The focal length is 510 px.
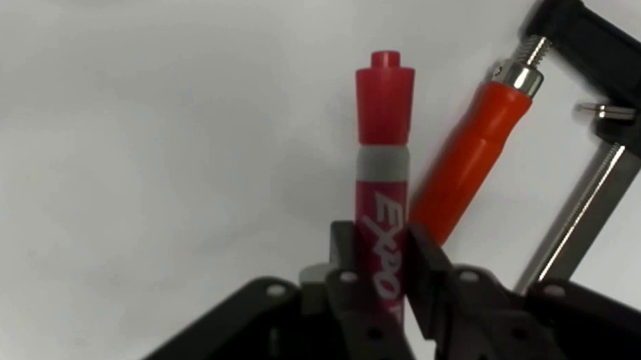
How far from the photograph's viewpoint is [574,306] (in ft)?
0.382

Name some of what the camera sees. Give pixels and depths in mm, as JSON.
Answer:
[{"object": "marker", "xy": [385, 111], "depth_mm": 160}]

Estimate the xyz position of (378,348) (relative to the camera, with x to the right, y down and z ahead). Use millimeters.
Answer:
(10, 31, 93)

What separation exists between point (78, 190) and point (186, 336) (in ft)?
0.501

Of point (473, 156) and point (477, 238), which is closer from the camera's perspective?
point (473, 156)

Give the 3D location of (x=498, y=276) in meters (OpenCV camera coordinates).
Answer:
(0.096, 0.053, 0.283)

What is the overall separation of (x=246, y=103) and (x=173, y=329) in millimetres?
121

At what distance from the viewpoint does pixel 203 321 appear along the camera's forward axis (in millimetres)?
106

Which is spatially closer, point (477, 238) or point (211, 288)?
point (211, 288)

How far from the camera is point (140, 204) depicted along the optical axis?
0.234 m

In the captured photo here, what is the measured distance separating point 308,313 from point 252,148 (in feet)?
0.427

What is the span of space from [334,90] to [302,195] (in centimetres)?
5.3

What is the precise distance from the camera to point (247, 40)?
0.225 metres

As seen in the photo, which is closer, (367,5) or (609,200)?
(367,5)

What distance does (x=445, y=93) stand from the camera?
0.821ft

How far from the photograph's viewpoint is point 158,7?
0.702ft

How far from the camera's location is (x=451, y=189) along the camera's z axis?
24.6cm

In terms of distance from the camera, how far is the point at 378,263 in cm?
15.8
